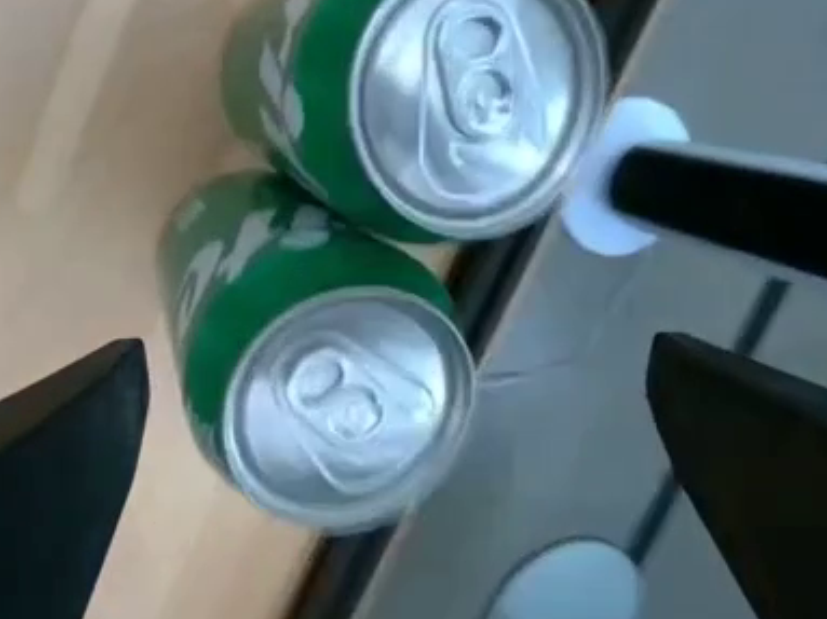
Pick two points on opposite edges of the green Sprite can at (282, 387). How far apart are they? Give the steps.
True span ≈ 5.5 cm
Endpoints: (227, 478), (372, 241)
Apparent span = sqrt((372 - 227)^2 + (478 - 241)^2) = 278 px
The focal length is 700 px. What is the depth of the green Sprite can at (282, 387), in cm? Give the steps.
Depth = focal length * true span / apparent span = 700 * 5.5 / 278 = 13.8 cm
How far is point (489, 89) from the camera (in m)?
0.131
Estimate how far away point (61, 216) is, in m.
0.232
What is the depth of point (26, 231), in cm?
23.1
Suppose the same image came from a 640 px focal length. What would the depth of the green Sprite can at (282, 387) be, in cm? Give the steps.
Depth = focal length * true span / apparent span = 640 * 5.5 / 278 = 12.7 cm
